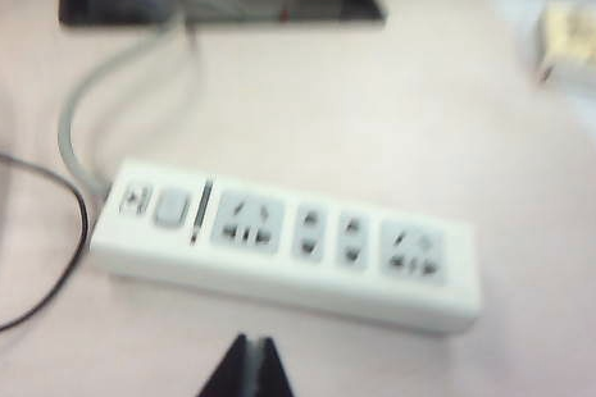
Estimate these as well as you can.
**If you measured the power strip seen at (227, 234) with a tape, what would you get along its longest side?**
19.3 cm

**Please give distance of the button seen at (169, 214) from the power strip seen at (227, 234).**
3.1 cm

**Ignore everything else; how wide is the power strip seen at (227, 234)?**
5.7 cm

